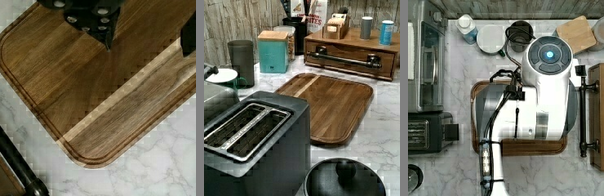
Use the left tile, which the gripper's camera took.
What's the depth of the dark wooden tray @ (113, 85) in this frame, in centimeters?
44.1 cm
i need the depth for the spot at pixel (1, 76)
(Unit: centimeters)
47.4 cm
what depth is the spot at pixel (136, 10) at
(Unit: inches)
18.0 in
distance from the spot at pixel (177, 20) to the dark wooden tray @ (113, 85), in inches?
6.4 in
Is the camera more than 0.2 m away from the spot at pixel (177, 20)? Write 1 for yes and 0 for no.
1
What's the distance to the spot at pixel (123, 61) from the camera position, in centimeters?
44.5 cm
